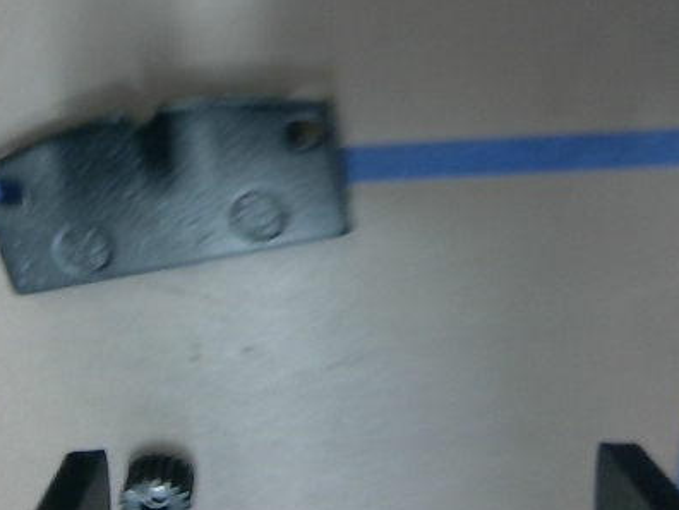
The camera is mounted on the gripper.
Ignoring sideways offset, the smaller black gear is ahead of the fingertips along the approach axis by 10 cm.
To line the gripper up with the smaller black gear, it should move 6 cm to the left and 6 cm down.
